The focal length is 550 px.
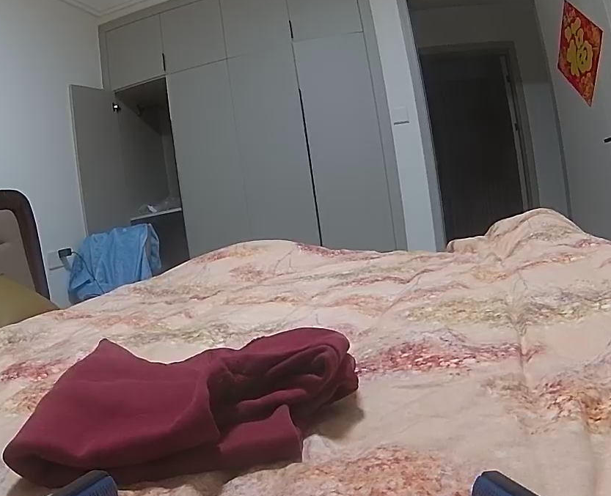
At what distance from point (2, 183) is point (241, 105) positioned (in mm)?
1454

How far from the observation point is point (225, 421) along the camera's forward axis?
1.213ft

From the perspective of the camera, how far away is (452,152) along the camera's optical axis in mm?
4330

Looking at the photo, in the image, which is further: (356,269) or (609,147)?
(609,147)

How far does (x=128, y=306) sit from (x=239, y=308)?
38.4 cm

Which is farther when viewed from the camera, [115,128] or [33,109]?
[115,128]

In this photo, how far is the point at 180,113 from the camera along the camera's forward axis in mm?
3310

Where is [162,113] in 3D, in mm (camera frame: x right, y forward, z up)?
(-1017, 3817, 1001)

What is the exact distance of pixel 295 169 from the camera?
3185 mm

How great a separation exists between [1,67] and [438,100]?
10.639ft

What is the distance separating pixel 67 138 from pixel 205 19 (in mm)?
1126

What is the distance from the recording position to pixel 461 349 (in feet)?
1.815

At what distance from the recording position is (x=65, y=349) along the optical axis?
86.0cm

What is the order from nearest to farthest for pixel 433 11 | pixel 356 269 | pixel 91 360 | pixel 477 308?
pixel 91 360, pixel 477 308, pixel 356 269, pixel 433 11

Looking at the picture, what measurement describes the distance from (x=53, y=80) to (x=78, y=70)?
29.2 centimetres

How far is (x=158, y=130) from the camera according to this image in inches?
155.06

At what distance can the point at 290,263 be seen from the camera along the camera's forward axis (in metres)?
1.803

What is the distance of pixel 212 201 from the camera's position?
10.855ft

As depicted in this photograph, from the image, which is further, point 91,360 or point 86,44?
point 86,44

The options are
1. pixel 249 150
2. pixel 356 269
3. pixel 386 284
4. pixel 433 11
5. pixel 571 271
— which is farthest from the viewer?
pixel 433 11

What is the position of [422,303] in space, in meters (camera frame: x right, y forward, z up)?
(0.173, 0.797, -0.080)

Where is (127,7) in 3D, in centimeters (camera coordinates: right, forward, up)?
(-116.9, 334.8, 167.5)

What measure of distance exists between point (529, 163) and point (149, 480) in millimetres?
4332
